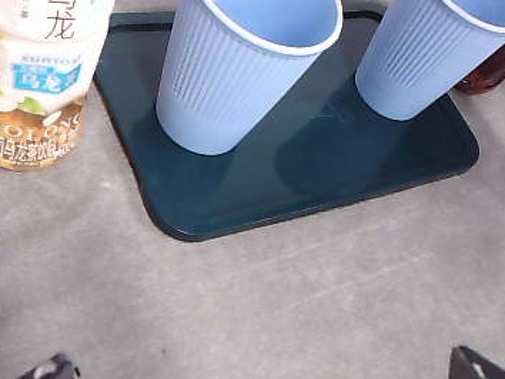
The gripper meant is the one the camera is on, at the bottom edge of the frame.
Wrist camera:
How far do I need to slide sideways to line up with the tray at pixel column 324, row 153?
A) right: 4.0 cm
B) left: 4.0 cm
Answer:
A) right: 4.0 cm
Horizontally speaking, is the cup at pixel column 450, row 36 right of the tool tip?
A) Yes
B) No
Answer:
A) Yes
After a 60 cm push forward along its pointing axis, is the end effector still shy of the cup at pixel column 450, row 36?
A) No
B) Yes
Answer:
A) No
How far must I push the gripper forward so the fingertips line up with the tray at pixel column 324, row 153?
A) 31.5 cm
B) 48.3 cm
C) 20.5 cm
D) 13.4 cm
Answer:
A) 31.5 cm
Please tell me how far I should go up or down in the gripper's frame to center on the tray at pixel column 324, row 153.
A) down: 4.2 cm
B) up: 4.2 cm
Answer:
A) down: 4.2 cm
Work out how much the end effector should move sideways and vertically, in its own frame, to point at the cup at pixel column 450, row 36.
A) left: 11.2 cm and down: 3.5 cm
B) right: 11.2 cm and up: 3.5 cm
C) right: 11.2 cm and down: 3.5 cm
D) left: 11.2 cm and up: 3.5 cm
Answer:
B) right: 11.2 cm and up: 3.5 cm
